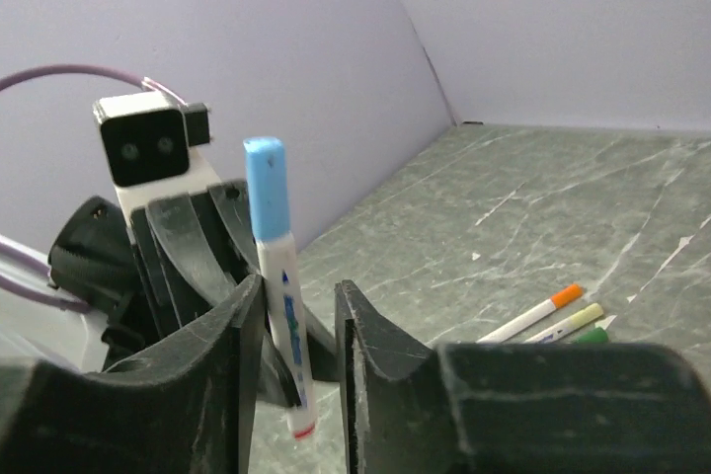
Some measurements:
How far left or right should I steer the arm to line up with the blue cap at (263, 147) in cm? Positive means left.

+1.1

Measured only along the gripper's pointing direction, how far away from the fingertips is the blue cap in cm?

2.0

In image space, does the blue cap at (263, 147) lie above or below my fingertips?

above

